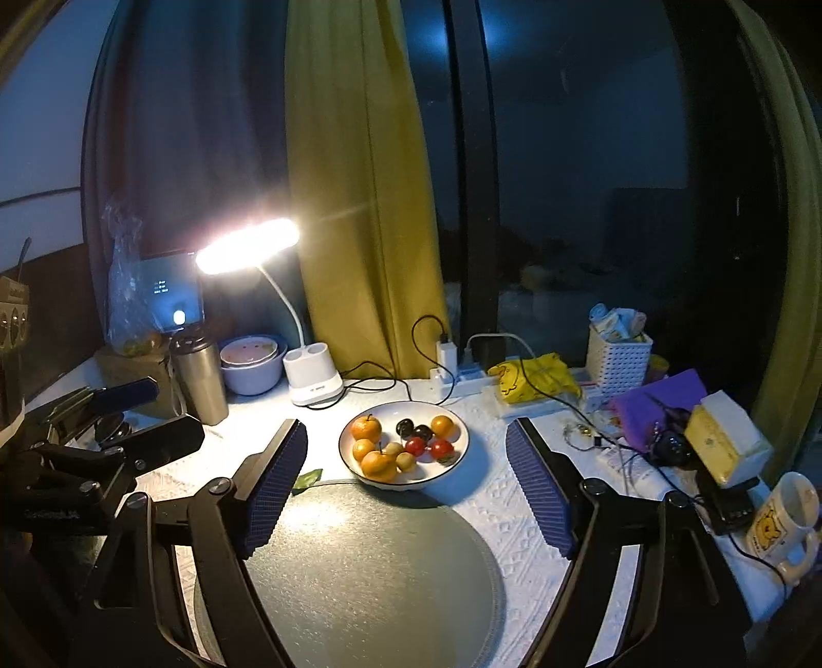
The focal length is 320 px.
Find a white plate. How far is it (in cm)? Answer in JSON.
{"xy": [389, 413], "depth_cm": 48.5}
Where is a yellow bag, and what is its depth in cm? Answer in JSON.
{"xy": [546, 372], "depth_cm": 47.8}
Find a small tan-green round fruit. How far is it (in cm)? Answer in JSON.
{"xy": [406, 460], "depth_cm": 37.4}
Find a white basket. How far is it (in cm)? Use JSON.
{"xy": [617, 367], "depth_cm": 44.1}
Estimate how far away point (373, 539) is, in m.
0.288
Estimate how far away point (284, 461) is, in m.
0.091
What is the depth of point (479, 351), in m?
0.569
